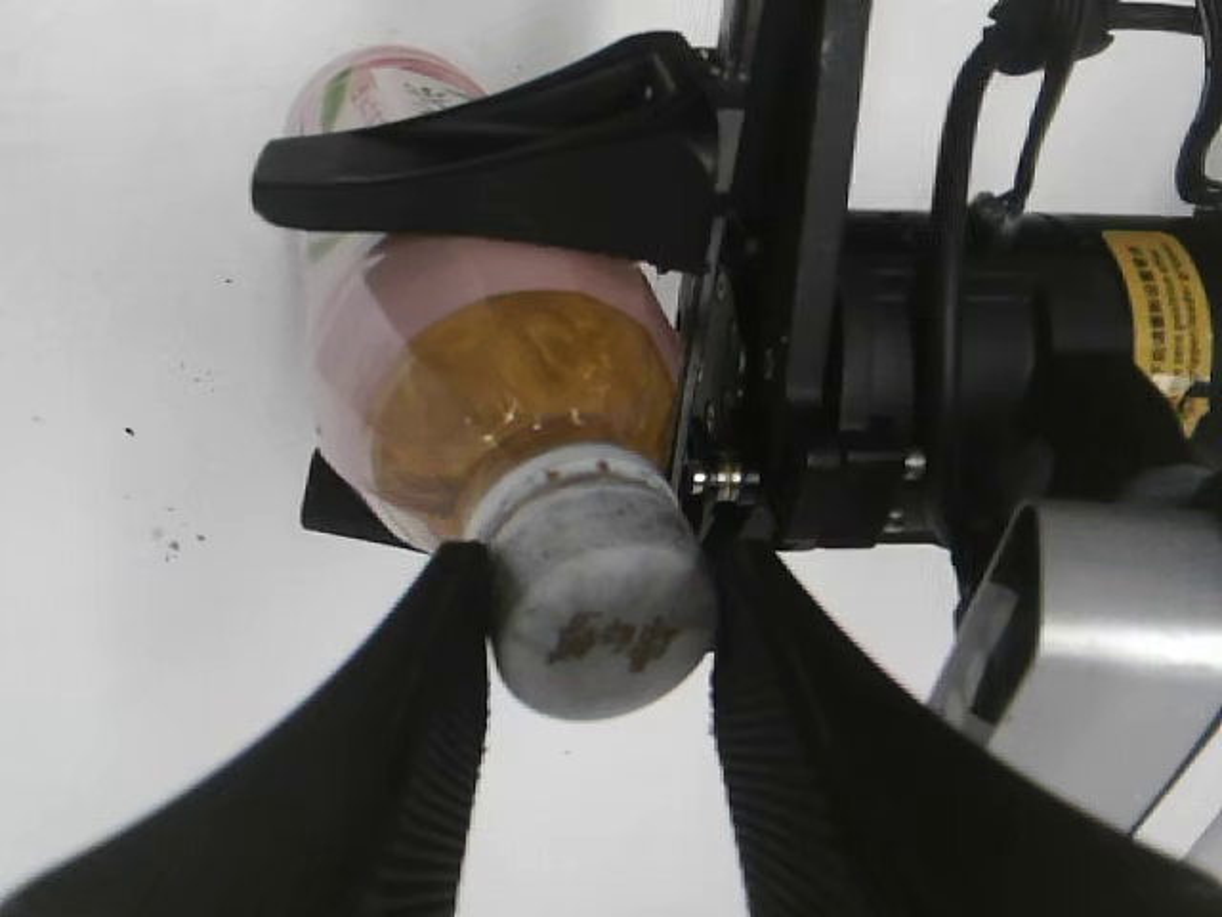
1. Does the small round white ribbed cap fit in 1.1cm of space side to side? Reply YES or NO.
NO.
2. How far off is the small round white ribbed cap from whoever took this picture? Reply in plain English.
The distance from the camera to the small round white ribbed cap comes out to 10.7cm.
